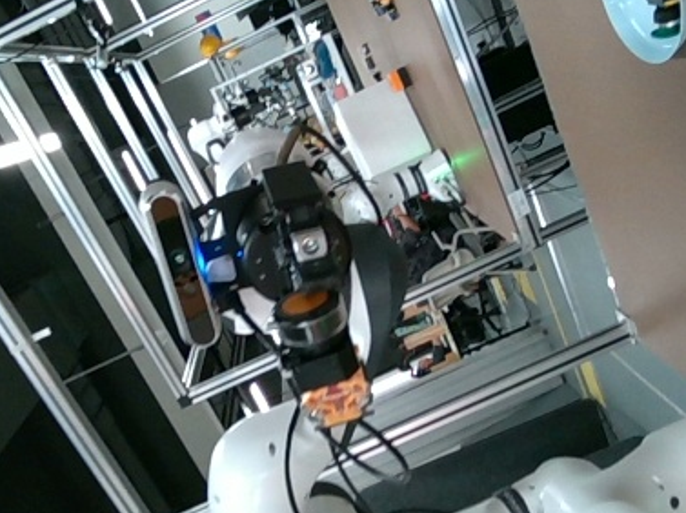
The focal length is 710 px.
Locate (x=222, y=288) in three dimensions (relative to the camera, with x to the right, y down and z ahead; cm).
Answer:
(-8.3, 2.3, 48.7)

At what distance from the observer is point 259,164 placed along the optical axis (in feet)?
1.746

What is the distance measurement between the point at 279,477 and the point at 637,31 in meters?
0.735

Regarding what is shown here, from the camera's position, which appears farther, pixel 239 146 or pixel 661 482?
pixel 661 482

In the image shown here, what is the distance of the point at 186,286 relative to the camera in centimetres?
47.7

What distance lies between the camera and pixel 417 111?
2.869m

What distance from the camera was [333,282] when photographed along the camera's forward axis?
36.5 cm

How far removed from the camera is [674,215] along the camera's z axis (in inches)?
43.22

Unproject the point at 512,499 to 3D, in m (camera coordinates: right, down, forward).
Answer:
(0.199, 0.286, 0.814)

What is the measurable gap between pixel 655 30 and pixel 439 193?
1.964m

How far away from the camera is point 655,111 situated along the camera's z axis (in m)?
1.011

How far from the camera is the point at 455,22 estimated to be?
196.5 cm

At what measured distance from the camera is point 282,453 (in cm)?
70.6

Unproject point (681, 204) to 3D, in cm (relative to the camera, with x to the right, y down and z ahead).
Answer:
(50.4, -7.6, 105.7)

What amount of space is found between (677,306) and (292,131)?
952mm

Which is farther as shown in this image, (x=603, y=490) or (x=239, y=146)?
(x=603, y=490)

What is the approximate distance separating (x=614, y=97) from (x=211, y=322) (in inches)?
33.94

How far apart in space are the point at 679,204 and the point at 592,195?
34.3 centimetres

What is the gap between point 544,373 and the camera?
158.9 centimetres

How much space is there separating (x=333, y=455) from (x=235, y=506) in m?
0.117
